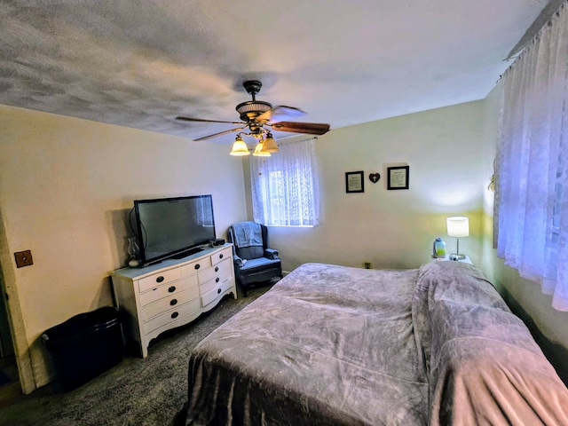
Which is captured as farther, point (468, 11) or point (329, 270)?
point (329, 270)

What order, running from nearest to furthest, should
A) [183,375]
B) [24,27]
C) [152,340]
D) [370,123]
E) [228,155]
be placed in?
1. [24,27]
2. [183,375]
3. [152,340]
4. [370,123]
5. [228,155]

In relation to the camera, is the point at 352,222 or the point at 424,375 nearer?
the point at 424,375

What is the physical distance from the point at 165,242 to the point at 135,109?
1484 mm

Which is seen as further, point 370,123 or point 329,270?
point 370,123

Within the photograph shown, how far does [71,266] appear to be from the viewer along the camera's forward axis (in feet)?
7.64

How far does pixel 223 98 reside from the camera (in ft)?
6.84

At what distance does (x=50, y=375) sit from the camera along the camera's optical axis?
215 centimetres

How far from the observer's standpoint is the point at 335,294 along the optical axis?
210 cm

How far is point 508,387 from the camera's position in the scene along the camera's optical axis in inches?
34.9

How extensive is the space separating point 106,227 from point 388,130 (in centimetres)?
364

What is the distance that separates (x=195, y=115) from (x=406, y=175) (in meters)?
2.70

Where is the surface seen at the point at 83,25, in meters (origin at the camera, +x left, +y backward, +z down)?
(0.95, -1.12, -0.89)

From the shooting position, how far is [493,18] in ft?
4.06

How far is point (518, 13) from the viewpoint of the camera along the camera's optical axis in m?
1.21

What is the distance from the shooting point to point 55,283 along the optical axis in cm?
222

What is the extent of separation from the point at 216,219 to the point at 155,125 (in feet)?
5.47

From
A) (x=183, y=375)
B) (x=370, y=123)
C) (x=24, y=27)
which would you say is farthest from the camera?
(x=370, y=123)

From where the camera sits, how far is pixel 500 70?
1892 millimetres

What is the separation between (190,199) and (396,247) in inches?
115

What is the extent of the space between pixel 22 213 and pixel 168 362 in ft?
6.06

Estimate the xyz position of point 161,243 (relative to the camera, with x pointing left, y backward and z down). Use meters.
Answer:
(1.46, -2.84, 0.37)

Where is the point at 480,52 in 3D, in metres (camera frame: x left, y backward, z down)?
(-1.33, -1.60, -1.08)
